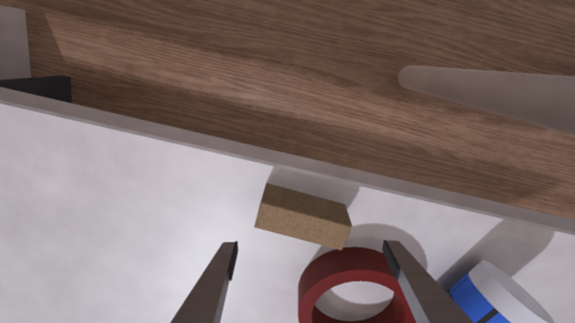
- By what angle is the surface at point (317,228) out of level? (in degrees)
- 0°
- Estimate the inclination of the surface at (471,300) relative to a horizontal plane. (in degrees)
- 80°
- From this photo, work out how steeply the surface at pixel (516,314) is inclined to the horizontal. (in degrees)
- 33°
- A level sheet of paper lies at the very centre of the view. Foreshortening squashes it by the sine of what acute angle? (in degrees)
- 67°
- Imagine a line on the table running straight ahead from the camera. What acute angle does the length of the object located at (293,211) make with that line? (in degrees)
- 79°
